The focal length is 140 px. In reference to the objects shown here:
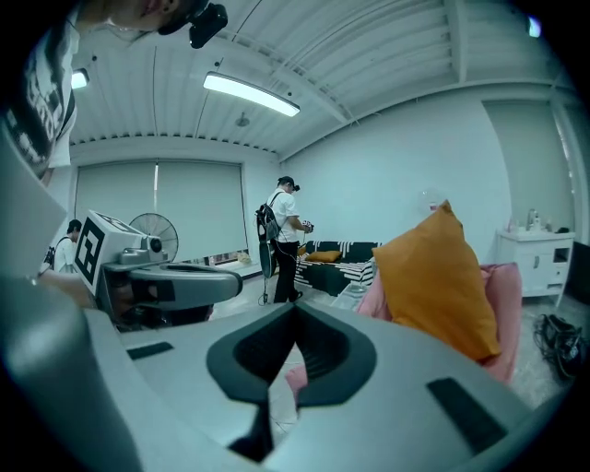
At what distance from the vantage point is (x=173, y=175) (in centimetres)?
193.4

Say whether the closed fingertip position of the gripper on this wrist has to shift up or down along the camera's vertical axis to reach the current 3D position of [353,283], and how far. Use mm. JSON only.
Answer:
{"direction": "down", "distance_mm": 567}

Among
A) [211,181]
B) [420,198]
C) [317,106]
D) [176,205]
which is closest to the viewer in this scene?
[420,198]

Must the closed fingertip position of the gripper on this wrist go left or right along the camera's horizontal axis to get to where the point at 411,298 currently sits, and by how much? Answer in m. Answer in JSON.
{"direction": "right", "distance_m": 0.404}

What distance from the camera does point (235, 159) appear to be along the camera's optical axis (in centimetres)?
252.8

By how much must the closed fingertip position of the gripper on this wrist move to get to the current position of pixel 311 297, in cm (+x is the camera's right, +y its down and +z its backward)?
(23.7, 88.3, -175.7)

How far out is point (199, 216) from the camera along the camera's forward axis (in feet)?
7.500

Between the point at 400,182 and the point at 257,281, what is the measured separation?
9.467 feet

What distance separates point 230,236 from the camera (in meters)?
2.676

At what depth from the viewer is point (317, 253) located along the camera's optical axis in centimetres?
234.9

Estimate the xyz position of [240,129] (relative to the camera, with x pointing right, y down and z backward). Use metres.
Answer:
(-0.987, -1.844, -2.061)

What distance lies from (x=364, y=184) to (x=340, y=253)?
1.169 m

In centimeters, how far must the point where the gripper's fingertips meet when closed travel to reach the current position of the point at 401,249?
55.0

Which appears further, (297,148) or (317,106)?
(297,148)

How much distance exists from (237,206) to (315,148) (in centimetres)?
200.5

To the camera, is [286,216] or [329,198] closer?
[286,216]

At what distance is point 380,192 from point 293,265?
1616 mm

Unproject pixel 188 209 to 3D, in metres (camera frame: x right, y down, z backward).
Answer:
(-1.946, -0.406, -2.151)

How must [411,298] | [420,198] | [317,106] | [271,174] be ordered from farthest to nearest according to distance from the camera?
[271,174] > [317,106] > [420,198] > [411,298]

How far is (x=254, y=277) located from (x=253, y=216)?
1285 mm

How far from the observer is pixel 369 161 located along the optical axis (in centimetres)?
185.5

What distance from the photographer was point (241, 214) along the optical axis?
2.836m

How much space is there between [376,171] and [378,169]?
0.127ft

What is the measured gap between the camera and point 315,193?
2644mm

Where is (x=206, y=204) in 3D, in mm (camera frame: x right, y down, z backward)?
(-1690, -533, -2372)

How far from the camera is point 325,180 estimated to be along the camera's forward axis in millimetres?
2460

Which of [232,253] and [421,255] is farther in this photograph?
[232,253]
